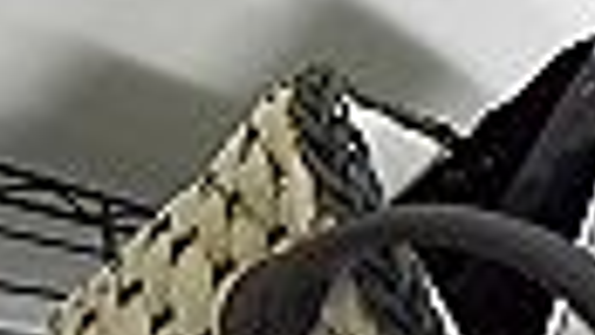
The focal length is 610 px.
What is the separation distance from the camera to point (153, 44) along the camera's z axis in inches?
13.61

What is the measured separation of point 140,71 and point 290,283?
0.771ft

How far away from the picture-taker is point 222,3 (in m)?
0.341

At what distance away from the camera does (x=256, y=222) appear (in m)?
0.185

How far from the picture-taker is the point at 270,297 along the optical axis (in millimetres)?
159

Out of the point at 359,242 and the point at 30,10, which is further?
the point at 30,10

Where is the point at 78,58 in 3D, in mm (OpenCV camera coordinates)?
(-119, -60, 338)

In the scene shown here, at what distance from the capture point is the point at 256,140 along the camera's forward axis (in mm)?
195

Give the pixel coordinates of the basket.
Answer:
(181, 324)

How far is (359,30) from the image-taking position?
38.1 centimetres

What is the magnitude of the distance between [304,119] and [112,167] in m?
0.250

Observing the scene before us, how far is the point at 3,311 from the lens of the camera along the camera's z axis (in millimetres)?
484

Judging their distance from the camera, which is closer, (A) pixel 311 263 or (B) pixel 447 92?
(A) pixel 311 263

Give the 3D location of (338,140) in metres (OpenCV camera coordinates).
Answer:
(0.012, -0.008, 0.178)

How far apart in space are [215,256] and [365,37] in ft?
0.760

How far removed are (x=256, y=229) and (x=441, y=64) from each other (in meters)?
0.277

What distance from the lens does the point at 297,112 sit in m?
0.184
